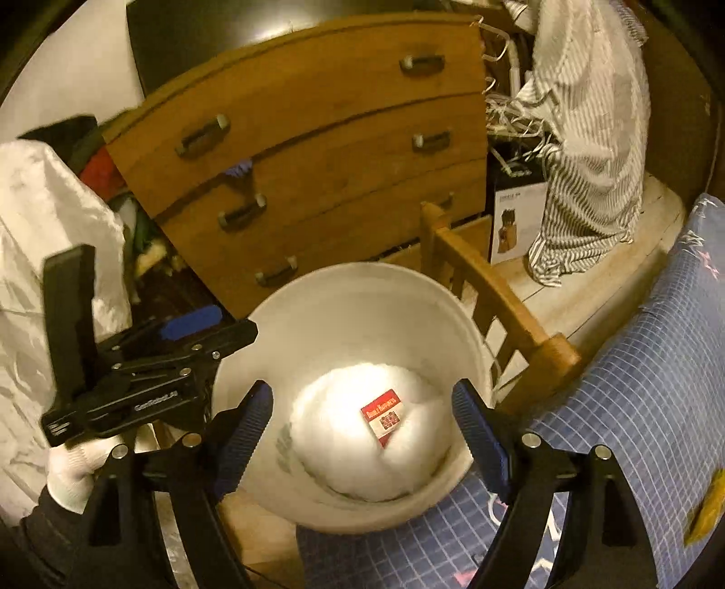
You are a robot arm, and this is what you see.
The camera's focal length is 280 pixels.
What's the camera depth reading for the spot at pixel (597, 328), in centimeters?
roughly 66.1 cm
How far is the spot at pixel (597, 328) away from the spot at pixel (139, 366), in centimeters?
roughly 104.5 cm
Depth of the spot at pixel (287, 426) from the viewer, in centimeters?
roughly 31.8 cm
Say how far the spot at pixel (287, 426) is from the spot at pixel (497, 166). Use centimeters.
roughly 76.2 cm
